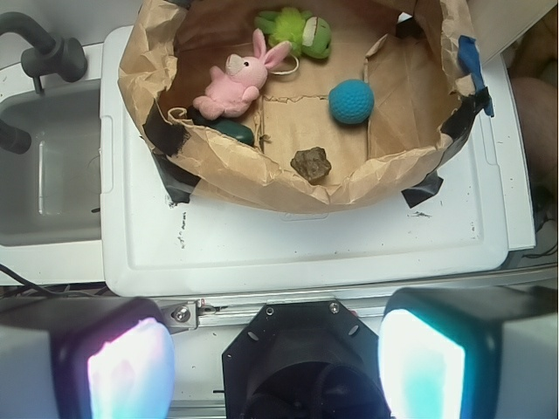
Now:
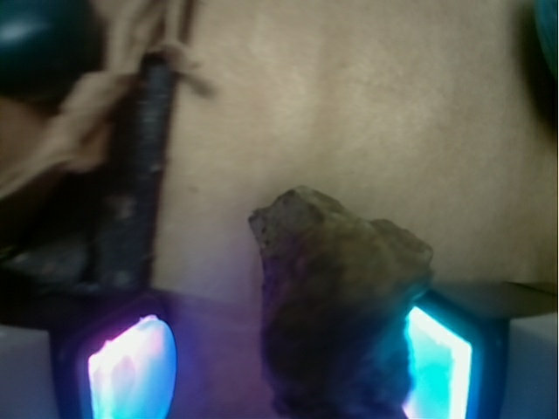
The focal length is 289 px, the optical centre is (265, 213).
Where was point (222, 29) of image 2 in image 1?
[269, 130]
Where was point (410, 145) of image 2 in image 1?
[313, 143]
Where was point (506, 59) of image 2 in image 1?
[328, 120]
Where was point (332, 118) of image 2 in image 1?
[295, 142]
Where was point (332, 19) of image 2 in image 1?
[290, 123]
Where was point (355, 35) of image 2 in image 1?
[295, 125]
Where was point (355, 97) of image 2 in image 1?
[299, 137]
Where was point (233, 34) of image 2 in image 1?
[271, 131]
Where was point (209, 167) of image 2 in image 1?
[273, 157]
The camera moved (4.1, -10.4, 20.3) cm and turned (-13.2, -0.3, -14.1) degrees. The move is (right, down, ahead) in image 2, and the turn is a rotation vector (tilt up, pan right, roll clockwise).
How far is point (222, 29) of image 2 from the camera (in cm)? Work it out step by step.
Match in image 1: (269, 130)
Lens distortion: too large to triangulate
Estimated depth ≈ 5.6 cm
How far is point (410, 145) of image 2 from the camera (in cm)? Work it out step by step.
Match in image 1: (313, 143)
Lens distortion: small
Corrected for the turn = (313, 143) rotated by (13.2, 0.3, 14.1) degrees = (344, 83)
Disparity in x = 344 − 410 = -66 px
Pixels from centre = 344 − 265 = 79 px
Depth = (focal length × move right − pixels from centre × move ahead) / disparity = (289 × 4.1 − 79 × 20.3) / (-66) = (1184.9 − 1603.7) / (-66) = -418.8 / (-66) = 6.3 cm
